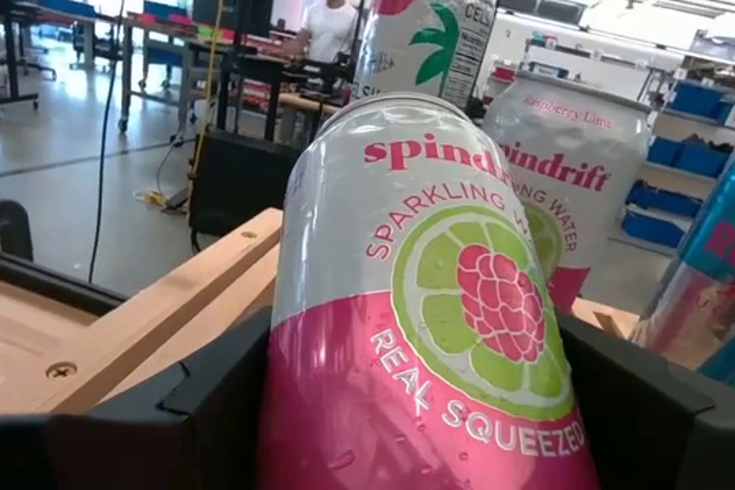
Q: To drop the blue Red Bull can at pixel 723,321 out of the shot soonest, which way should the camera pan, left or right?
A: left
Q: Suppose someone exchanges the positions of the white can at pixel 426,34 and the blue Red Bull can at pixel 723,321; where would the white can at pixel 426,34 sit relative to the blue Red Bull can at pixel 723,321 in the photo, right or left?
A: right
